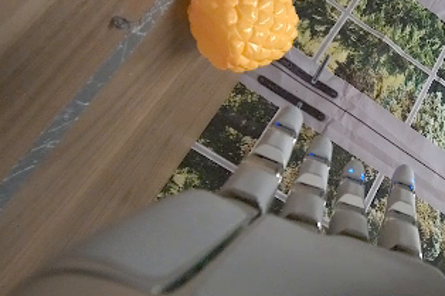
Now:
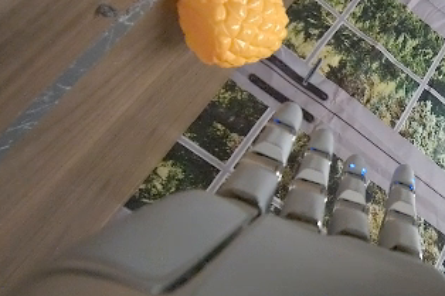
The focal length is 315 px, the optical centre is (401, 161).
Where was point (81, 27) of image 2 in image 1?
[96, 41]
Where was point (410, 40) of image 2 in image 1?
[416, 30]
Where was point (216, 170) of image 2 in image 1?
[230, 174]
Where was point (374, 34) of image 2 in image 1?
[380, 27]
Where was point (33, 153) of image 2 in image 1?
[57, 171]
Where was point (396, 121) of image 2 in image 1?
[407, 114]
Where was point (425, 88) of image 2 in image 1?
[435, 79]
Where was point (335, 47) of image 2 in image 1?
[341, 43]
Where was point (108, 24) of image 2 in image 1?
[122, 36]
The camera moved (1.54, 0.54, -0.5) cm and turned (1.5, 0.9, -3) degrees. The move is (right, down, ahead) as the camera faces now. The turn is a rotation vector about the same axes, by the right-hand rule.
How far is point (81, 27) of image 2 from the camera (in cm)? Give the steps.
Match in image 1: (96, 41)
Lens distortion: small, but non-square pixels can throw off triangulation
Estimated depth ≈ 22.8 cm
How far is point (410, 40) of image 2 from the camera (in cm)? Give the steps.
Match in image 1: (416, 30)
Lens distortion: small, but non-square pixels can throw off triangulation
Estimated depth ≈ 64.9 cm
